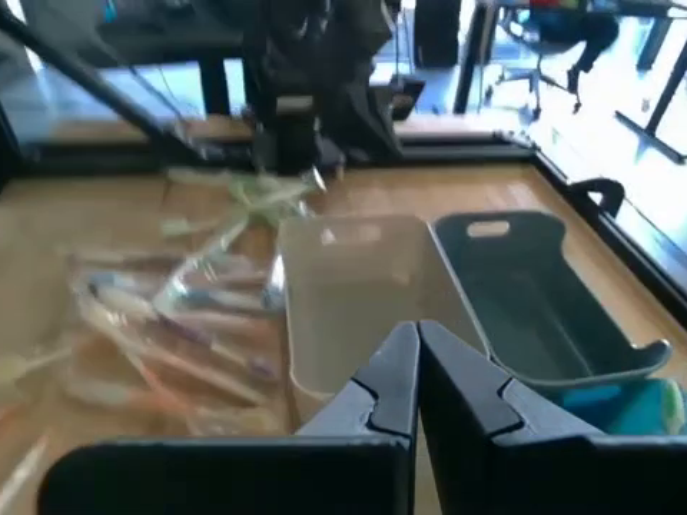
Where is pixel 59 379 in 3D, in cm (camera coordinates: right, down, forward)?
(-22.1, 9.6, 37.7)

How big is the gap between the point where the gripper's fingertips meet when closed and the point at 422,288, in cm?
33.7

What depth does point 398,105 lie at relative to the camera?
0.501 meters

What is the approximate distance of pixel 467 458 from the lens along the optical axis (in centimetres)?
6.6

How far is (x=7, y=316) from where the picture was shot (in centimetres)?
42.9

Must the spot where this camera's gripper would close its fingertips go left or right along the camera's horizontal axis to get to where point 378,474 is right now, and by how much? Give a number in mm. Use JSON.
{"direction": "left", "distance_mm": 16}

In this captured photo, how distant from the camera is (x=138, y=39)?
33.65 inches

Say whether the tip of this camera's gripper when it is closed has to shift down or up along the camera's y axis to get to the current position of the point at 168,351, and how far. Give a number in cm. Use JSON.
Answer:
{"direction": "down", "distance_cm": 5.7}

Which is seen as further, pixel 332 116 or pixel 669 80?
pixel 669 80

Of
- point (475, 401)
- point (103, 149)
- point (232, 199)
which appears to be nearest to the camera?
point (475, 401)

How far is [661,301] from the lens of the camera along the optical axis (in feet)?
1.542

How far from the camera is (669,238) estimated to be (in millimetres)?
1959

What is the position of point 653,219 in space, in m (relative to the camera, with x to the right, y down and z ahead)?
(1.463, -0.179, 2.070)

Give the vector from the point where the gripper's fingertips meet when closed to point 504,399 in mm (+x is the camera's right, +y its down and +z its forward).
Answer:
(5, 2, -42)

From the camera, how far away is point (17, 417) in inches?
13.93

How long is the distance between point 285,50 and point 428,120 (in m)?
0.371

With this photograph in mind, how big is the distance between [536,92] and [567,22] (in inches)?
20.65

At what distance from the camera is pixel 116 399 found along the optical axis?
0.355 metres

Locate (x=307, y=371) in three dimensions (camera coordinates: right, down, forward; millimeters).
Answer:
(-29, 95, 391)

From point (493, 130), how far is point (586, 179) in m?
0.194

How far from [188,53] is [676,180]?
255.6 cm

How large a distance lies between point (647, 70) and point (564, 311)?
13.569 feet

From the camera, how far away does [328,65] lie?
0.448 meters

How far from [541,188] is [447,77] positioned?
287.1cm

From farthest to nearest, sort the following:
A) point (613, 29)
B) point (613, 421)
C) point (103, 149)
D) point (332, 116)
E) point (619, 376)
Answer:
point (613, 29)
point (103, 149)
point (332, 116)
point (613, 421)
point (619, 376)

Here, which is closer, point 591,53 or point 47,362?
point 47,362

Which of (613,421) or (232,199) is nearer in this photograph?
(613,421)
